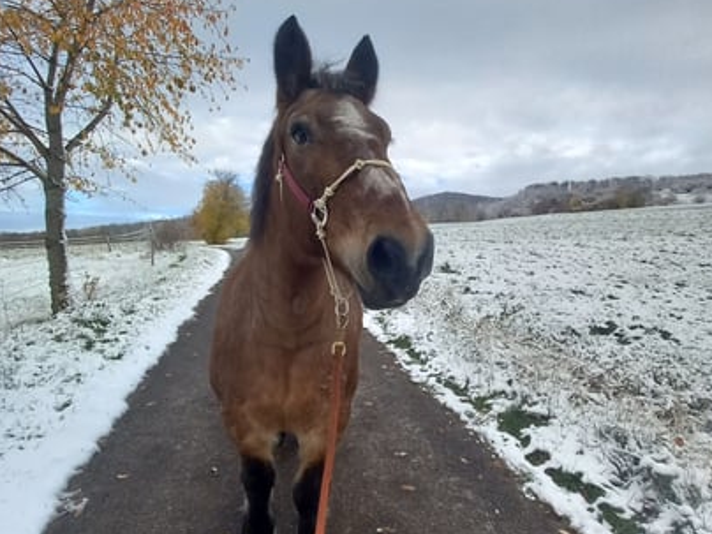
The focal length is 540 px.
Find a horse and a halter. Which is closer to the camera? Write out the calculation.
Horse: pixel (311, 291), depth ≈ 162.2 cm
Halter: pixel (323, 221), depth ≈ 136.0 cm
Depths: 136.0 < 162.2
Closer: halter
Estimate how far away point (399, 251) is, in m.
1.247
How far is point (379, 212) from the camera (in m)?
1.268
